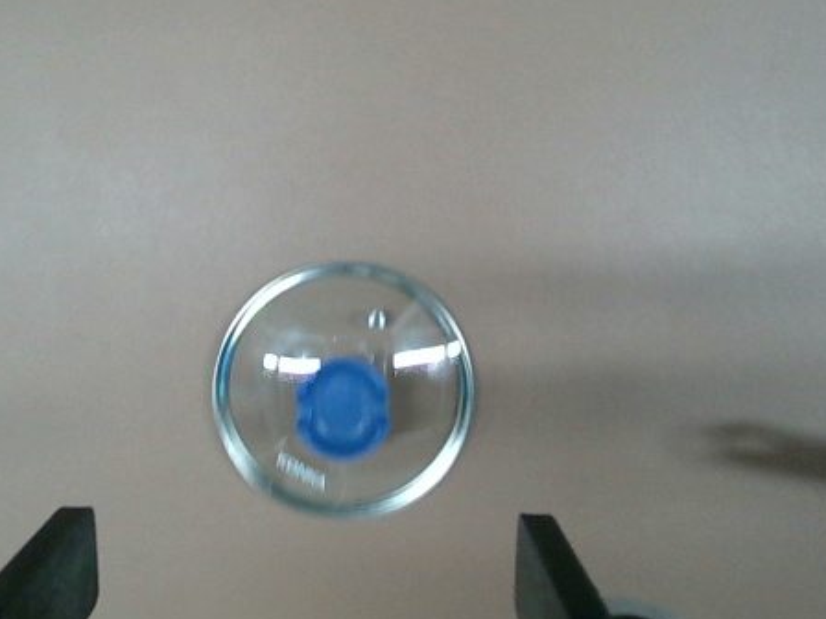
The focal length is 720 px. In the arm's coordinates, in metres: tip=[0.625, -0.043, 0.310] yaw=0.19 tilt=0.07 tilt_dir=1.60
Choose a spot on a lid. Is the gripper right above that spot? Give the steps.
Lid: pixel (343, 369)
Going straight down, the gripper lands at: (331, 381)
Gap right in the image ≈ 0.008 m
Gap up in the image ≈ 0.007 m
Image right, in the arm's axes = (cos(yaw), sin(yaw)) = (cos(0.19), sin(0.19)) = (0.982, 0.189)
Image up, in the arm's axes = (-sin(yaw), cos(yaw)) = (-0.189, 0.982)
Move = gap right × image right + gap up × image up = 0.008 × (0.982, 0.189) + 0.007 × (-0.189, 0.982) = (0.007, 0.008) m
Goal = tip + move = (0.625, -0.043) + (0.007, 0.008) = (0.632, -0.035) m
Length of the move = √(0.007² + 0.008²) = 0.011 m
Lined up (within 0.02 m)? 0.011 < 0.02, so yes
